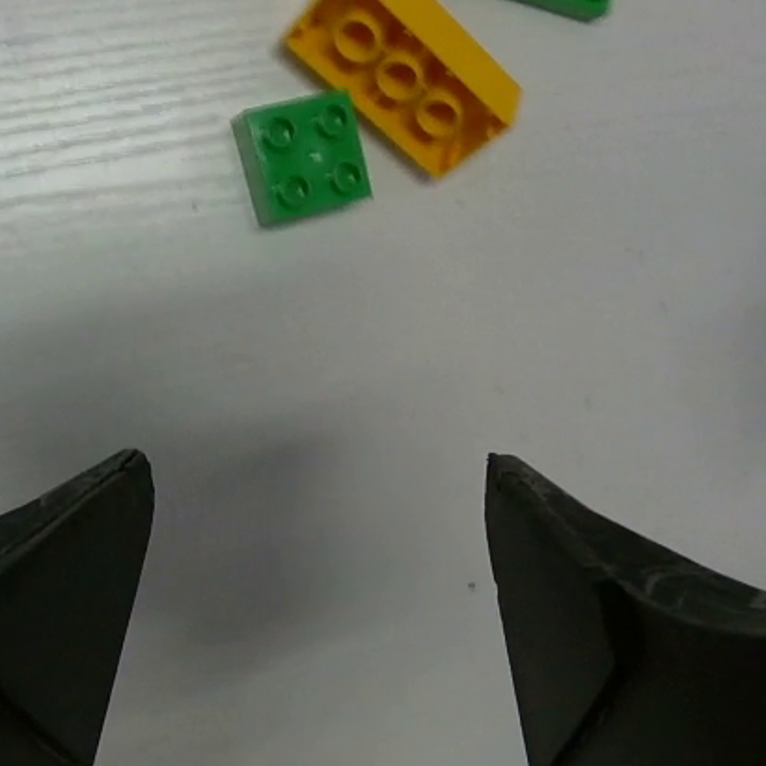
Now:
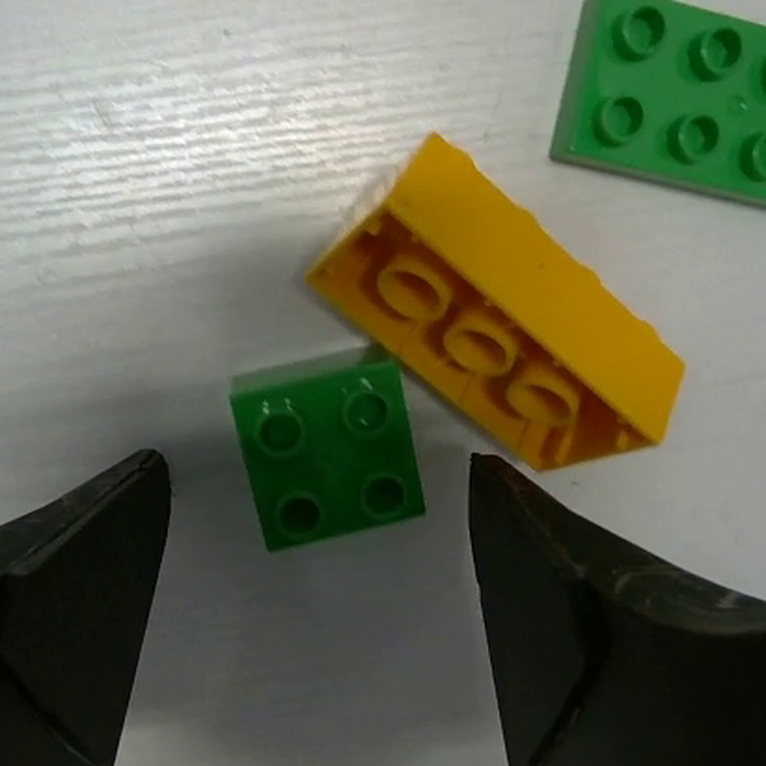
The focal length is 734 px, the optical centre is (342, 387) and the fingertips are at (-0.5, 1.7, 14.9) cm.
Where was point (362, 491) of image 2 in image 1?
[334, 171]
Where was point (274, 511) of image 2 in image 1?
[279, 185]
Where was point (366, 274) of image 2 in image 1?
[326, 31]
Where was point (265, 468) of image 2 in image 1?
[273, 156]
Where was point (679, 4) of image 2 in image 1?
out of view
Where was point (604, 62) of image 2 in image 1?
out of view
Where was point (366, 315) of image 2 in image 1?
[324, 67]
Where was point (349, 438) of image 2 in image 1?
[324, 137]
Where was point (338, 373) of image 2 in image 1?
[314, 94]
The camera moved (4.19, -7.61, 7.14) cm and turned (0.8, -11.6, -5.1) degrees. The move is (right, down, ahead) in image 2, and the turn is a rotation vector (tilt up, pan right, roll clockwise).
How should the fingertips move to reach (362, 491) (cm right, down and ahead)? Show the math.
Match in image 1: (334, 171)
Lens distortion: small
Without the rotation = (334, 171) rotated by (-0.8, 11.6, 5.1) degrees = (503, 185)
Shift in y = 185 - 491 = -306 px
Pixels from centre = 185 - 387 = -202 px
Depth = (focal length · move down - pixels from centre · move ahead) / shift = (734 · (-7.61) - (-202) · 7.14) / (-306) = (-5585.74 - (-1442.28)) / (-306) = -4143.46 / (-306) = 13.5 cm
Right of the camera = (x - centre x) · depth / focal length = (362 - 342) · 13.5 / 734 = 0.4 cm
Down from the camera = (y - centre y) · depth / focal length = (491 - 387) · 13.5 / 734 = 1.9 cm
Offset = (right, down, depth) - fingertips = (0.4, 1.9, 13.5) - (-0.5, 1.7, 14.9) = (0.9, 0.2, -1.4) cm
Between the fingers? yes
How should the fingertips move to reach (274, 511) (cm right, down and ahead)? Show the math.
Match in image 1: (279, 185)
Lens distortion: small
Without the rotation = (279, 185) rotated by (-0.8, 11.6, 5.1) degrees = (446, 197)
Shift in y = 197 - 511 = -314 px
Pixels from centre = 197 - 387 = -190 px
Depth = (focal length · move down - pixels from centre · move ahead) / shift = (734 · (-7.61) - (-190) · 7.14) / (-314) = (-5585.74 - (-1356.6)) / (-314) = -4229.14 / (-314) = 13.5 cm
Right of the camera = (x - centre x) · depth / focal length = (274 - 342) · 13.5 / 734 = -1.3 cm
Down from the camera = (y - centre y) · depth / focal length = (511 - 387) · 13.5 / 734 = 2.3 cm
Offset = (right, down, depth) - fingertips = (-1.3, 2.3, 13.5) - (-0.5, 1.7, 14.9) = (-0.8, 0.6, -1.4) cm
Between the fingers? yes
